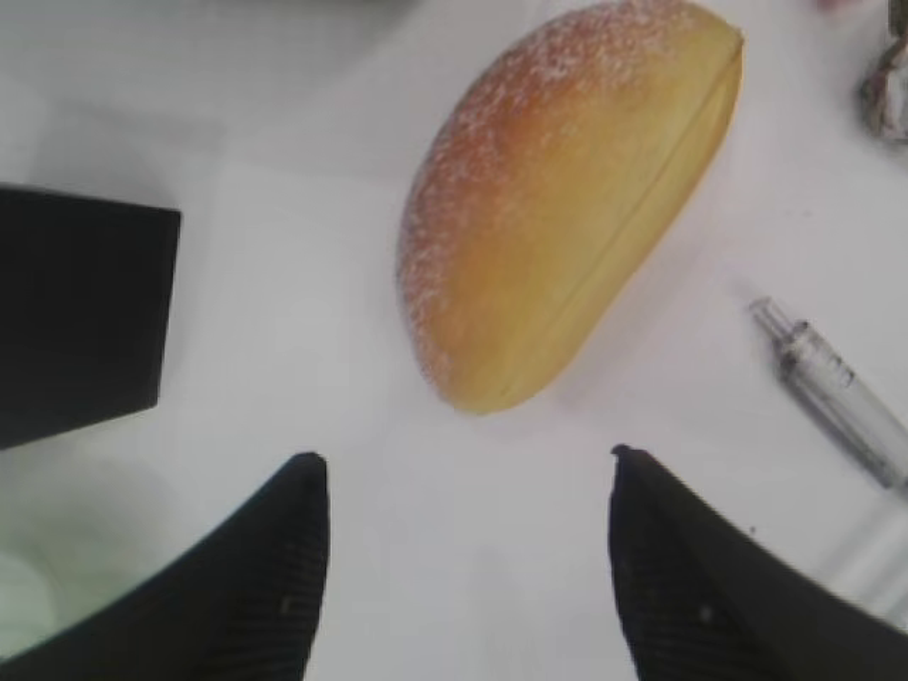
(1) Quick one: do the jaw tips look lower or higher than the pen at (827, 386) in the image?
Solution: Lower
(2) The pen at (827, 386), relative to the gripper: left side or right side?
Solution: Right
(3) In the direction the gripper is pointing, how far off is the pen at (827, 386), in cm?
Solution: Around 6.8 cm
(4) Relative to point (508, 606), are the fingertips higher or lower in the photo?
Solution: Higher
